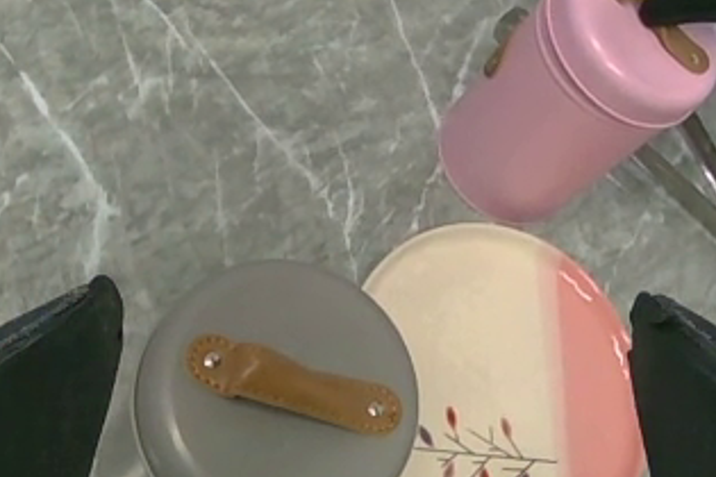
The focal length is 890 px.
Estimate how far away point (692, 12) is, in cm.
47.0
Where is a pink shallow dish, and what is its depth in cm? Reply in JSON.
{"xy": [526, 471], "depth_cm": 52.6}
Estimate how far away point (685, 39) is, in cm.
50.2
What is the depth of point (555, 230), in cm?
62.4
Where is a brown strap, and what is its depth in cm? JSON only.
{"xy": [237, 369], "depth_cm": 31.1}
